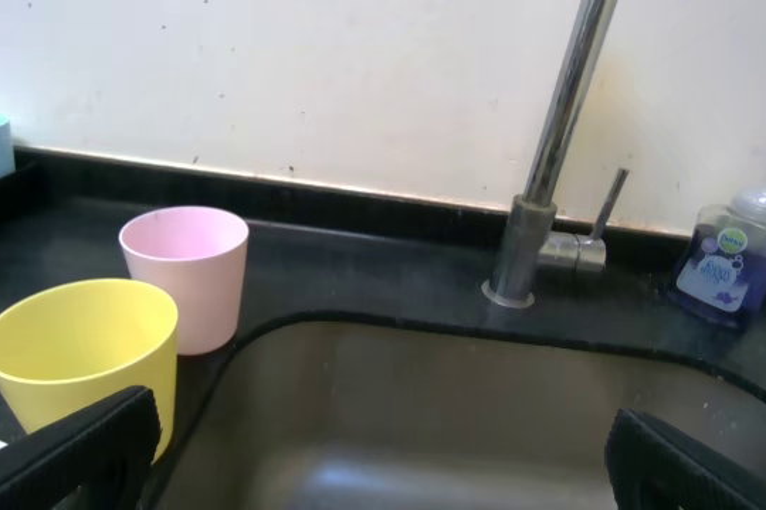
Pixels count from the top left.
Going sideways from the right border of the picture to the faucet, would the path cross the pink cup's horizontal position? no
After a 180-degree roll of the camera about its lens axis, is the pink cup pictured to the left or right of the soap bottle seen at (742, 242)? right
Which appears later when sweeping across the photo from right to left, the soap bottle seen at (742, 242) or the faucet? the faucet
